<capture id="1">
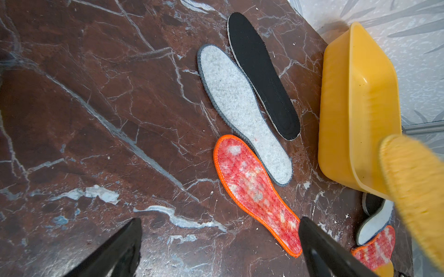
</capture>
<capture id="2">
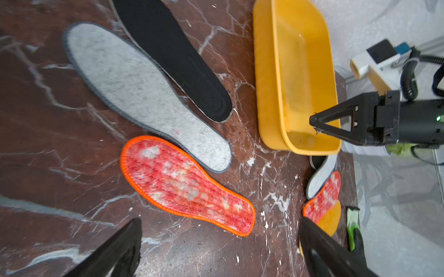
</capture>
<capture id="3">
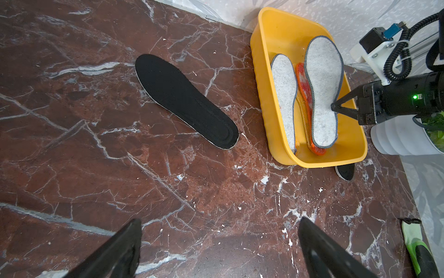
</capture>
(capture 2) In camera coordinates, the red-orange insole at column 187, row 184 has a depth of 223 millimetres.
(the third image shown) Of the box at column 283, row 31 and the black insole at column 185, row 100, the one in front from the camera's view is the black insole.
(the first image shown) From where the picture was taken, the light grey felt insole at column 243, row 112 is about 256 millimetres away.
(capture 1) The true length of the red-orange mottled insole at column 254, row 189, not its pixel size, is 238 millimetres.
